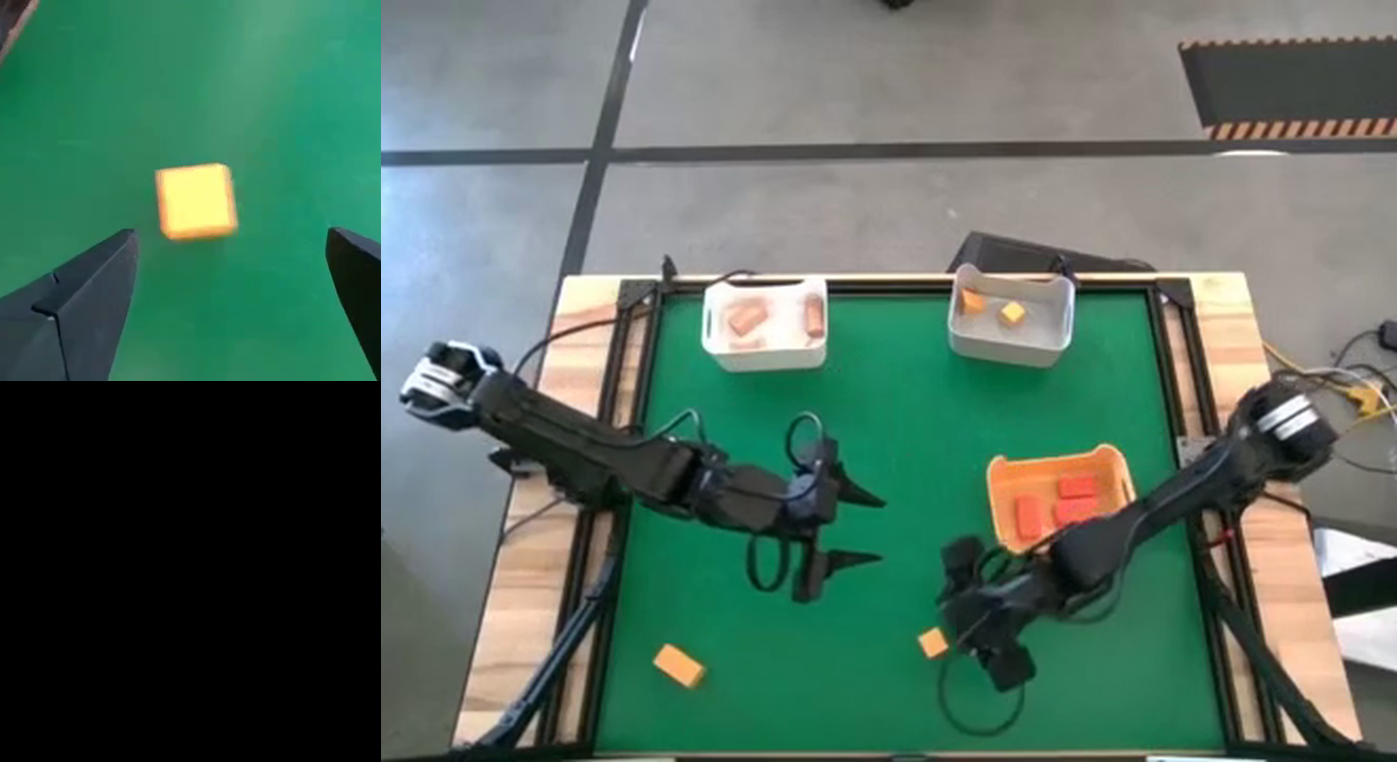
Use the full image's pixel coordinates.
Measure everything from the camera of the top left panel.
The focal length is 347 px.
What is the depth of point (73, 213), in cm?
17.7
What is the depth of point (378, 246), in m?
0.093
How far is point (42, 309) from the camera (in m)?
0.060
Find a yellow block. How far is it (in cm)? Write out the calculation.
Pixel: (197, 199)
Endpoints: (158, 207), (234, 198)
Size in the image = √((234 − 158)² + (207 − 198)²) = 77 px
Actual size ≈ 3.3 cm
Depth = focal length × actual size ÷ size in the image = 347 × 3.3 ÷ 77 = 14.9 cm
